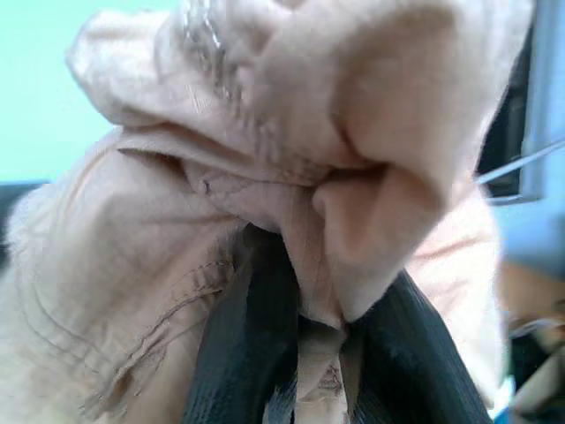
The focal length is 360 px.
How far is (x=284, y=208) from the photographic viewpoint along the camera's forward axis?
0.066 m

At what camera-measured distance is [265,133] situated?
0.204 feet

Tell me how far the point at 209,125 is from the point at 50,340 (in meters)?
0.073

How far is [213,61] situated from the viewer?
2.43 inches

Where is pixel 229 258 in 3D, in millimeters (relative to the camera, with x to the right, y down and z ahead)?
(-13, 12, 85)

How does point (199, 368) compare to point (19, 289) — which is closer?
point (199, 368)

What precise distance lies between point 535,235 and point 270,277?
103.6 cm

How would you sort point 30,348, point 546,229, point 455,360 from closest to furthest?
point 455,360 → point 30,348 → point 546,229

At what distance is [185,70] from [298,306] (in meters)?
0.047

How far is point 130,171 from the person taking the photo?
86mm

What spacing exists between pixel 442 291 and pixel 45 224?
0.372 feet

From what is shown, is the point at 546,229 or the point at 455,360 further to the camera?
the point at 546,229

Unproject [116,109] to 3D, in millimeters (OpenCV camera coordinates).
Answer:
(-34, -20, 73)

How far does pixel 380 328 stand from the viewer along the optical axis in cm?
6.0

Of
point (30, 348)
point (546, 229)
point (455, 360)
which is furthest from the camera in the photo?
point (546, 229)

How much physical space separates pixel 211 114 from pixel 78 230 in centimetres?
5.0

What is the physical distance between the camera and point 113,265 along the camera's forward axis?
0.288 ft

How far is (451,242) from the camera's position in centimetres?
10.4

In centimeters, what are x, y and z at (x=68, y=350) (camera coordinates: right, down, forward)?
(-5.5, 3.6, 9.1)

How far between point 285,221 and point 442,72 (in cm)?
3.8

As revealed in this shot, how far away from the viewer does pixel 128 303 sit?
0.089 m

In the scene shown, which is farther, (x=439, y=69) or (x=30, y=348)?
(x=30, y=348)

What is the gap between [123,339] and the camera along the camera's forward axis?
0.087 meters
